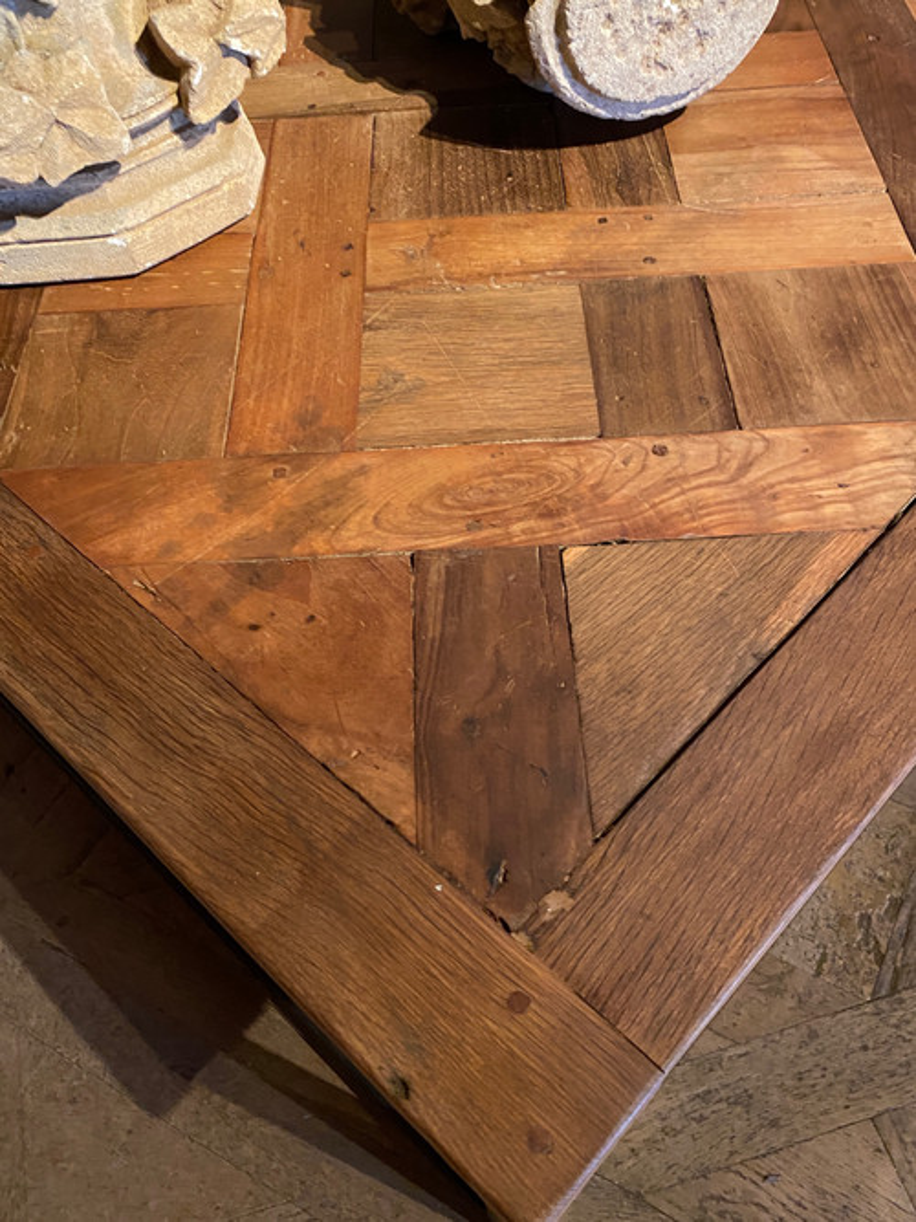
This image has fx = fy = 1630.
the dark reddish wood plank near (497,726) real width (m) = 0.093
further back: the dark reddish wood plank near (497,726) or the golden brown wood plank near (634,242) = golden brown wood plank
